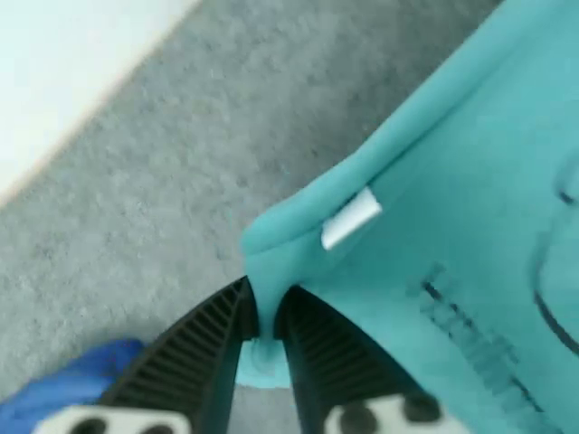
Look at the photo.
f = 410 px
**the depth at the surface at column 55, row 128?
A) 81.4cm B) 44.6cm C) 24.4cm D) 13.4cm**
C

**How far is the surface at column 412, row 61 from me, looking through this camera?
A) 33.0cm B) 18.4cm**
B

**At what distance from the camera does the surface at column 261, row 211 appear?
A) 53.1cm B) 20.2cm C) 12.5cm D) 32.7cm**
B

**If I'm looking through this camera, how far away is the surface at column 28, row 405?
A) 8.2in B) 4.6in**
A

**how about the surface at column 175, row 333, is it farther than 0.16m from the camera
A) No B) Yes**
A

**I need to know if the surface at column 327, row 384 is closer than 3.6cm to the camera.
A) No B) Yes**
A

